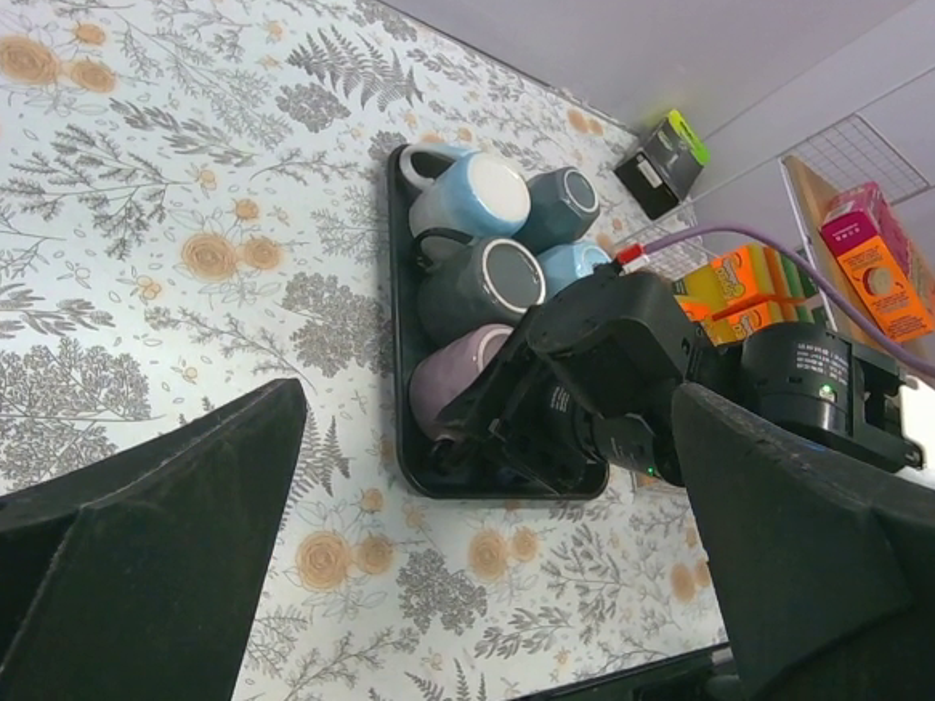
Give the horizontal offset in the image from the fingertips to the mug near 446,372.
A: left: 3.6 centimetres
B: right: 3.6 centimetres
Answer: A
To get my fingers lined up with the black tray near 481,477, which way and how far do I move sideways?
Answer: left: 0.9 centimetres
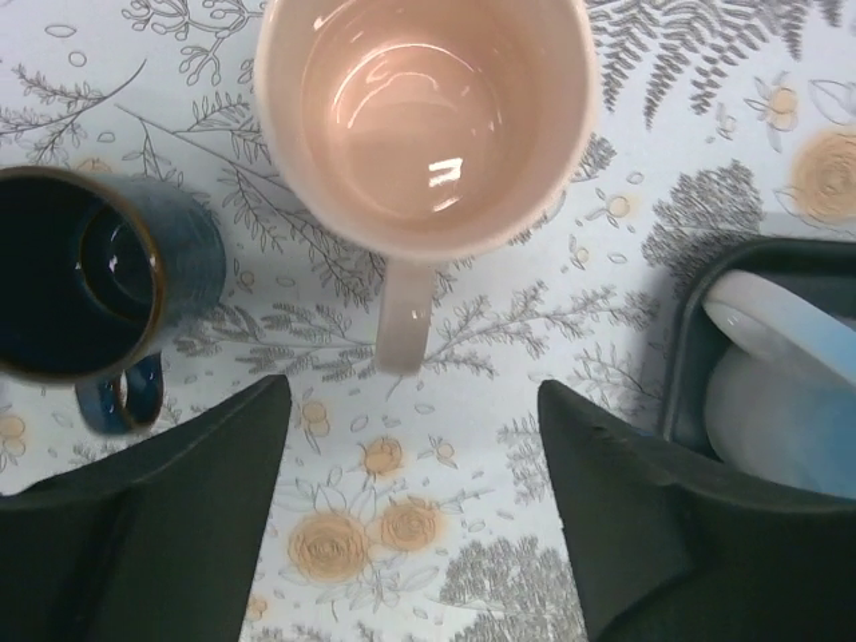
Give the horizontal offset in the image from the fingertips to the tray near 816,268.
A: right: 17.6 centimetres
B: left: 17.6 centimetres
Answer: A
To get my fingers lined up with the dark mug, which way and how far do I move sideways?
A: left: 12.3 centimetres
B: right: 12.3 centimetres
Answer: A
